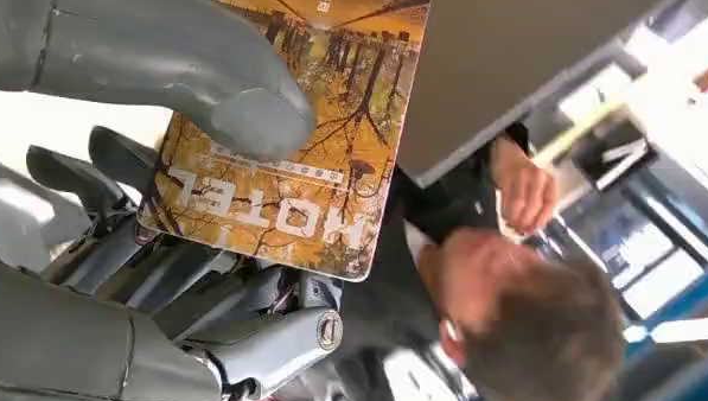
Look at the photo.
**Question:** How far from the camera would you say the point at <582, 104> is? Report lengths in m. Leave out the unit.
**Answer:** 2.88

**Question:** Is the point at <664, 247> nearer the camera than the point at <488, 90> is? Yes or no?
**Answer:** No

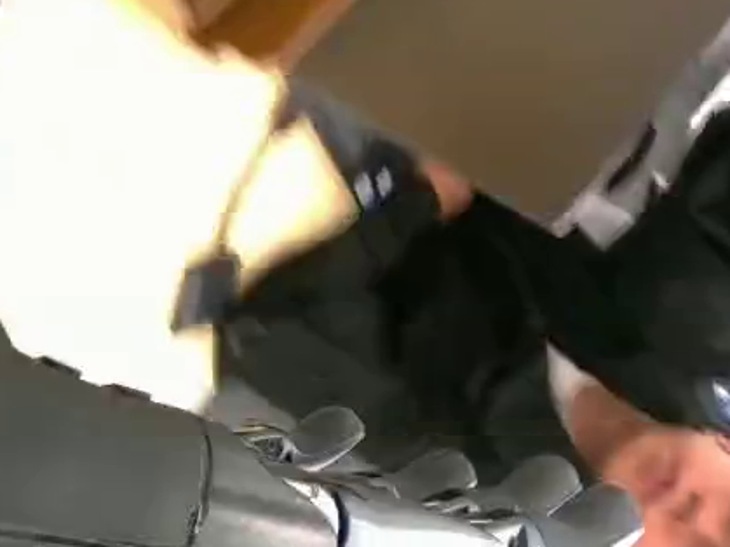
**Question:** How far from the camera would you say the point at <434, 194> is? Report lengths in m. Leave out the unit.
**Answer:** 0.81

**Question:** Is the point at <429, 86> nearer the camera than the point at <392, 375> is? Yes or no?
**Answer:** Yes

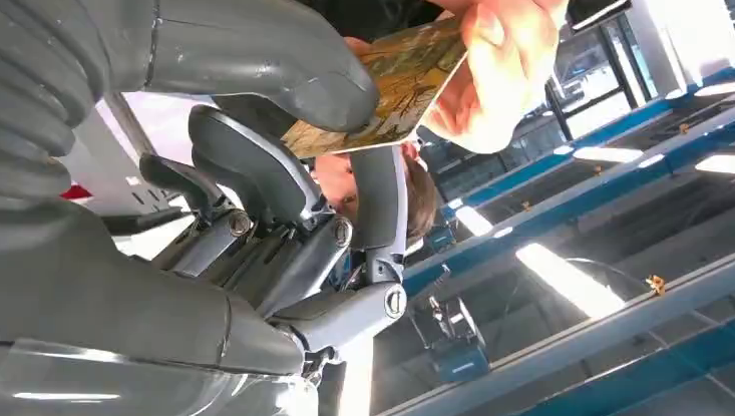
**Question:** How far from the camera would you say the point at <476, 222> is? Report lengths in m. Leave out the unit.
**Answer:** 4.68

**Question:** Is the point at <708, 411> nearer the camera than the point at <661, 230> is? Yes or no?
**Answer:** Yes

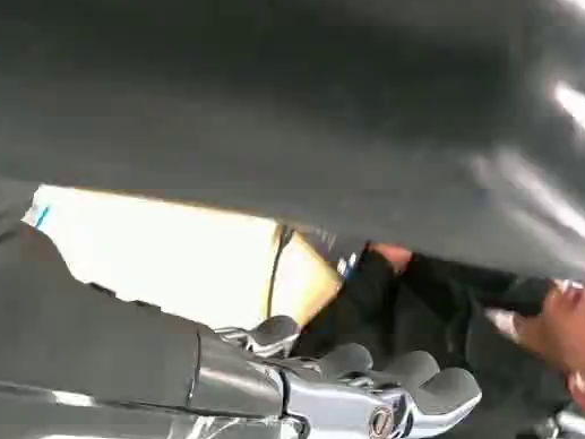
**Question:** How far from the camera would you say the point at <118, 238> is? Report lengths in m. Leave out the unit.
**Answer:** 0.45

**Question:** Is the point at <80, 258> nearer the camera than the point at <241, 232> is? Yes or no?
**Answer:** Yes

